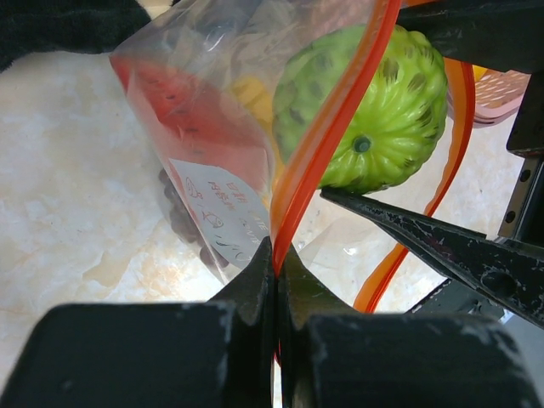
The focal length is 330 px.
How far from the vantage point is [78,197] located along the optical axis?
29.4cm

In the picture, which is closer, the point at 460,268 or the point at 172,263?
the point at 460,268

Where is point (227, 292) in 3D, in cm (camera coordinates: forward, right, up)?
(8.8, -1.3, -2.3)

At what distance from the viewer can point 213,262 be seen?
13.54 inches

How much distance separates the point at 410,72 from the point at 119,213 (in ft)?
0.899

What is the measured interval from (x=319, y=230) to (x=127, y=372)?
369mm

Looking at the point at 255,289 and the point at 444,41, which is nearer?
the point at 255,289

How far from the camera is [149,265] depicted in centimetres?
32.0

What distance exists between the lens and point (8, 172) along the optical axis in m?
0.273

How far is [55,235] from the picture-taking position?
0.288 metres

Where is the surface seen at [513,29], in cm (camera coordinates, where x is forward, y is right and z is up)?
(12.4, 9.0, 6.6)

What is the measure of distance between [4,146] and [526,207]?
1.188 feet

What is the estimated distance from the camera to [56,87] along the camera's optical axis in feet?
0.931

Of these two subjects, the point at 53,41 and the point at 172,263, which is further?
the point at 172,263

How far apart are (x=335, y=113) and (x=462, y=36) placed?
0.080 m

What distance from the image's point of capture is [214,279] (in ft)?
1.136

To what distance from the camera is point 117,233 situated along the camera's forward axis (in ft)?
1.010
